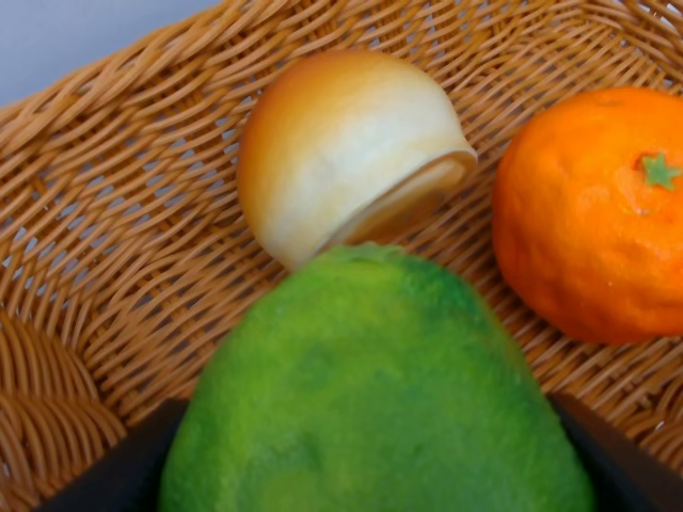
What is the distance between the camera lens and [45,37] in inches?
9.57

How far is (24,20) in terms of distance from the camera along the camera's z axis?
0.776 feet
